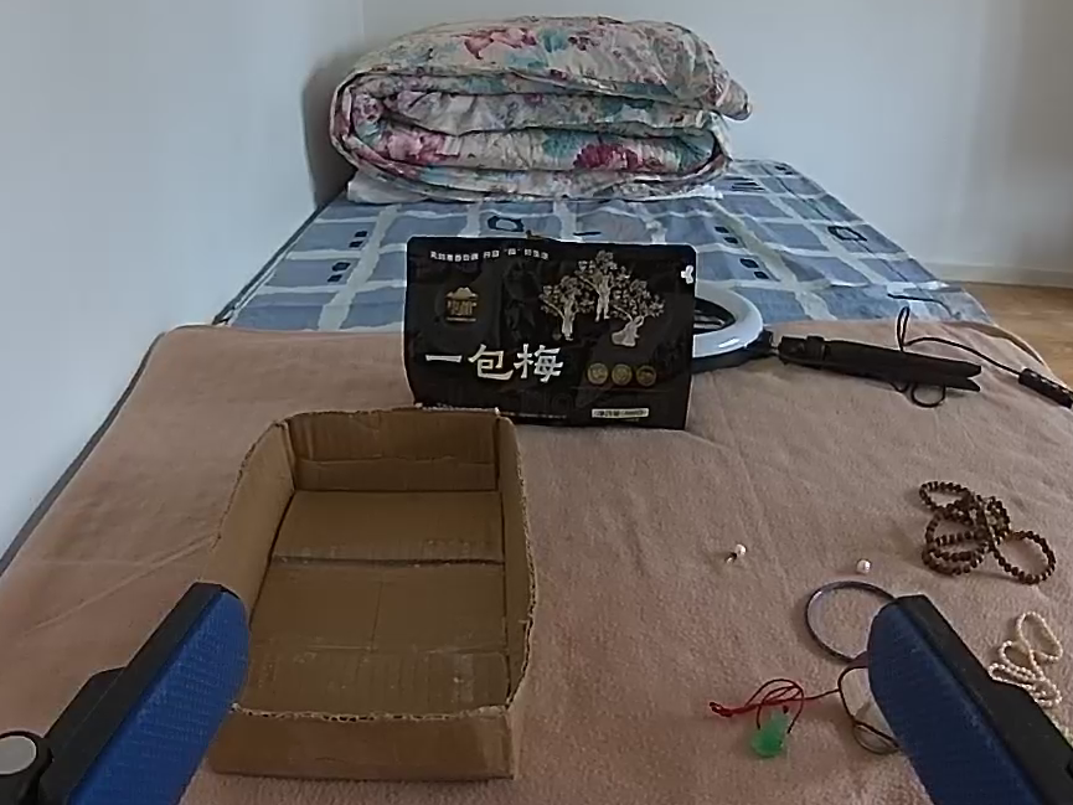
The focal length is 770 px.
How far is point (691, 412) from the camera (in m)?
0.664
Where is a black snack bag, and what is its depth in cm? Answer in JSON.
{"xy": [556, 333], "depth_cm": 62.2}
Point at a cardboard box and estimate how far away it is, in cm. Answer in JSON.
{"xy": [370, 546], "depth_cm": 48.6}
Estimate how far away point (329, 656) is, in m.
0.399
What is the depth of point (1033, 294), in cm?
192.3
